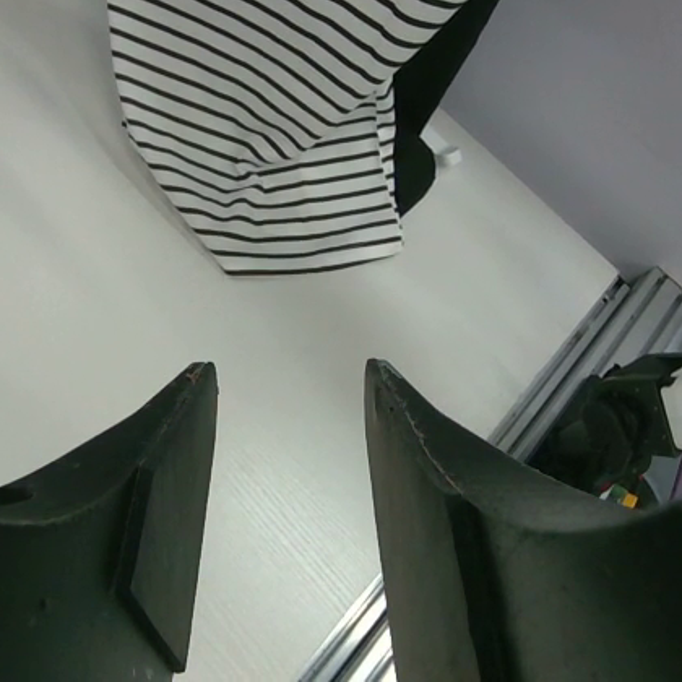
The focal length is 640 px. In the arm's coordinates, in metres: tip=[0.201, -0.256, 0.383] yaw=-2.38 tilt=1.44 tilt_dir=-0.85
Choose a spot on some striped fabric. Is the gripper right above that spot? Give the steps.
Striped fabric: at (278, 25)
Going straight down, the gripper lands at: (144, 585)
Offset right in the image ~ 0.040 m
Offset up in the image ~ 0.389 m
Image right, in the arm's axes = (cos(yaw), sin(yaw)) = (cos(-2.38), sin(-2.38)) = (-0.724, -0.690)
Image up, in the arm's axes = (-sin(yaw), cos(yaw)) = (0.690, -0.724)
Move = offset right * image right + offset up * image up = 0.040 * (-0.724, -0.690) + 0.389 * (0.690, -0.724) = (0.239, -0.309) m
Goal = tip + move = (0.201, -0.256) + (0.239, -0.309) = (0.440, -0.565) m
Length of the move = sqrt(0.239**2 + (-0.309)**2) = 0.391 m
Lined up (within 0.02 m)? 0.391 >= 0.02, so no
